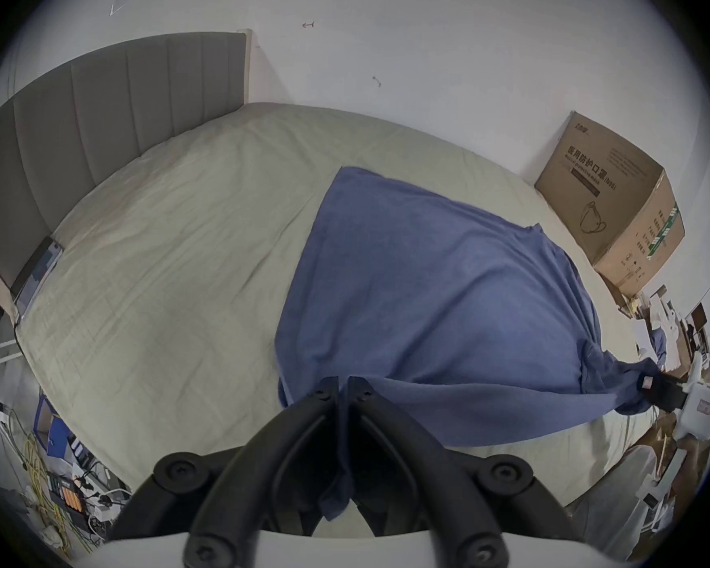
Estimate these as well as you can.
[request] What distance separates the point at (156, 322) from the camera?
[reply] 17.0 centimetres
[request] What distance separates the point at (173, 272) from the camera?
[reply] 20.7 centimetres
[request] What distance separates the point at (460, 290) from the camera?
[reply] 28.1 centimetres
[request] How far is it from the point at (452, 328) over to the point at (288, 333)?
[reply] 17.6 centimetres
